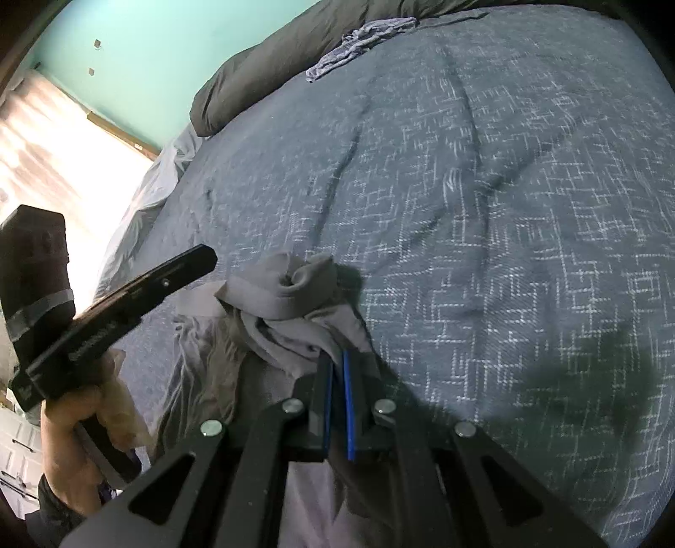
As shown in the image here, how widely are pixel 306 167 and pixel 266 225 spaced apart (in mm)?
73

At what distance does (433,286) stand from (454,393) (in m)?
0.05

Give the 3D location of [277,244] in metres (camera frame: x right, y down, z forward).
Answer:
(-0.049, -0.039, 0.211)

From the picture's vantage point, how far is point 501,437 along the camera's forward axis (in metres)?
0.08

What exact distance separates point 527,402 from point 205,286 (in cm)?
28.3

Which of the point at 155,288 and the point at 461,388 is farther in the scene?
the point at 155,288

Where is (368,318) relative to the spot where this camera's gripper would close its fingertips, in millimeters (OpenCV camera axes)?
(15, -22, 8)

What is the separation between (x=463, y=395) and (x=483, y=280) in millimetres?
52

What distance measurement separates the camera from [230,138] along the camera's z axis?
639 millimetres

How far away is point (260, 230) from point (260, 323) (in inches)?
5.08

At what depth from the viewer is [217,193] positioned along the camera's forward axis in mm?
406

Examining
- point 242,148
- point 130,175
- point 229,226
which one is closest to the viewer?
point 229,226

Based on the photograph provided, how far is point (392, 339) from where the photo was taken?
12.4 cm

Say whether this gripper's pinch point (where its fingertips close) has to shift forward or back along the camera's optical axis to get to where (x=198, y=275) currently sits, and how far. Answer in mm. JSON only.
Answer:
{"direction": "forward", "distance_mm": 20}

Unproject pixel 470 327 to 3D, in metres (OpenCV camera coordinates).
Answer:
(0.059, 0.016, 0.104)

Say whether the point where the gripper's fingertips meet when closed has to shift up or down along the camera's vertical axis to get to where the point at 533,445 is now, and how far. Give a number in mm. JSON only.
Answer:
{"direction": "down", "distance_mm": 25}

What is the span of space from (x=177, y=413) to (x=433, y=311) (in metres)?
0.21

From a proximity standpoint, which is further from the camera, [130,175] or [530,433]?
[130,175]

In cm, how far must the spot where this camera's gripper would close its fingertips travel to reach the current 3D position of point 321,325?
2.2

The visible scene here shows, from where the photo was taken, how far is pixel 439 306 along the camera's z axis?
0.379ft

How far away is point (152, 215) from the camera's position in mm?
871

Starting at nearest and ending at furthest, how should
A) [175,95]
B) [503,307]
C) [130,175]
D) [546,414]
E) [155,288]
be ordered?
[546,414] → [503,307] → [155,288] → [175,95] → [130,175]

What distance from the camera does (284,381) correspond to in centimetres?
14.2

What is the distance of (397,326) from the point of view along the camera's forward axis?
125 millimetres

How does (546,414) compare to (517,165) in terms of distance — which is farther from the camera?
(517,165)

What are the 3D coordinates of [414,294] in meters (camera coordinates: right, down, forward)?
(0.038, 0.002, 0.126)

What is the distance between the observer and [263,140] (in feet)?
1.31
